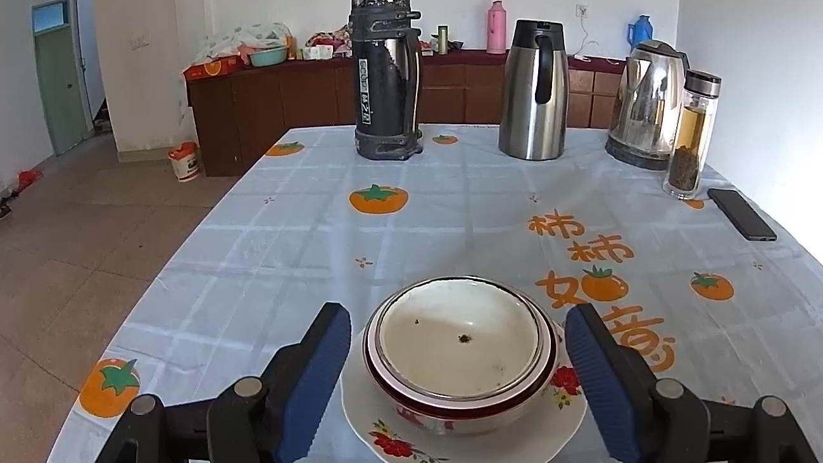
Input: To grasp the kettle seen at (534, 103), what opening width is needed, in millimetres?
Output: Something like 119 millimetres.
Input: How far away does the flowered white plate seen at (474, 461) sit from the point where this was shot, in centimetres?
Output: Somewhere near 20.6 centimetres.
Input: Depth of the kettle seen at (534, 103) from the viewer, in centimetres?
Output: Approximately 66.4 centimetres.
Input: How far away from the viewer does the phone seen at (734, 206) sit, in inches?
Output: The depth is 21.7 inches.
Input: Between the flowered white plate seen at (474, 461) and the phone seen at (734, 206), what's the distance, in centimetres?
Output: Estimated: 60.8 centimetres.
